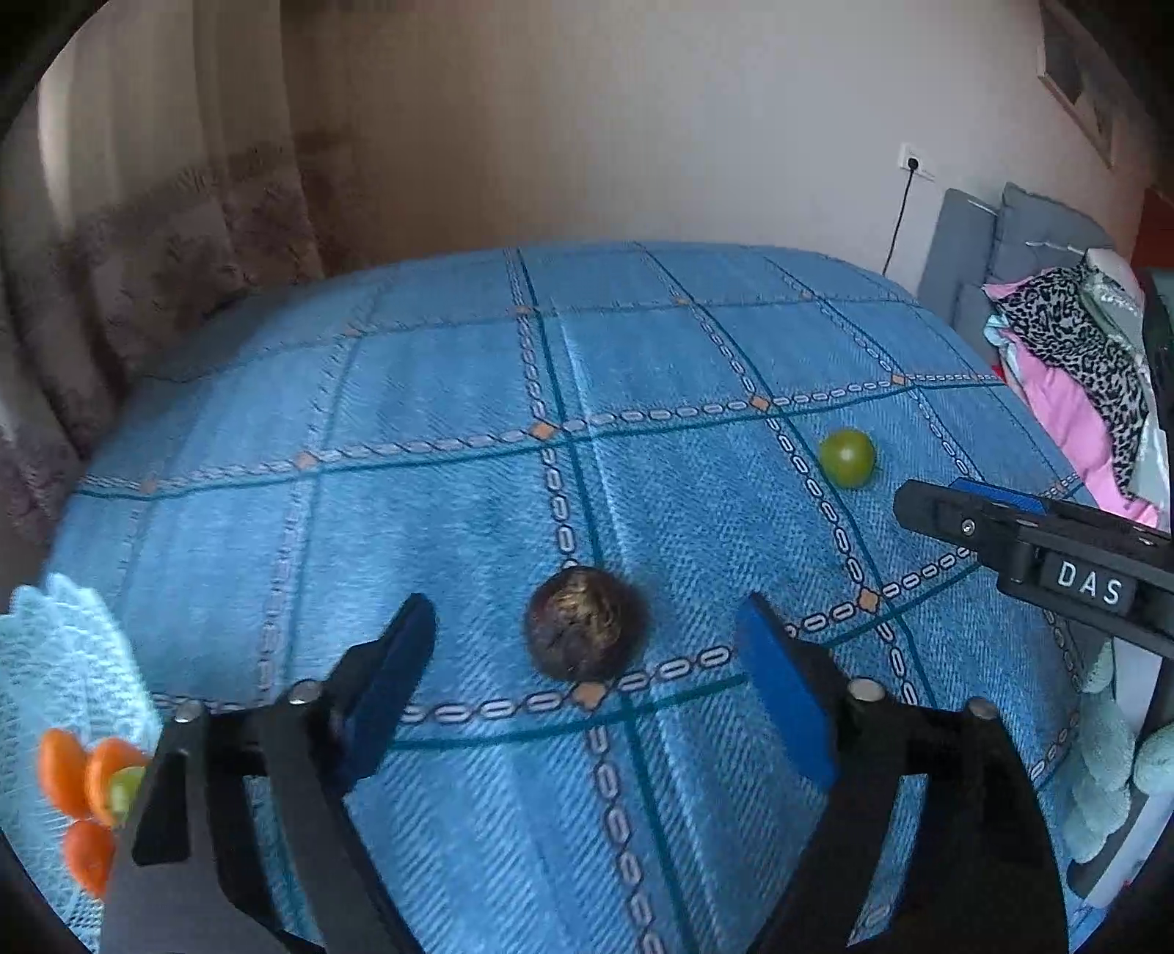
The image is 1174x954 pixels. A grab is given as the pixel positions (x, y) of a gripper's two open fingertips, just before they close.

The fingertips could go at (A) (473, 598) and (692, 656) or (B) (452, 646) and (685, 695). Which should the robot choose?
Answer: A

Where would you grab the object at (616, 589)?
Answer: [[492, 617], [666, 636]]

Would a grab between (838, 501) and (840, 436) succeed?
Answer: Yes

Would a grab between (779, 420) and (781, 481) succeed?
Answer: No

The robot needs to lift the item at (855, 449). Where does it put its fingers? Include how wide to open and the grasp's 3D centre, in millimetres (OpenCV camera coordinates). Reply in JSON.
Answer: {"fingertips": [[781, 430], [903, 500]], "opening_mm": 77, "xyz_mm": [134, -9, 205]}

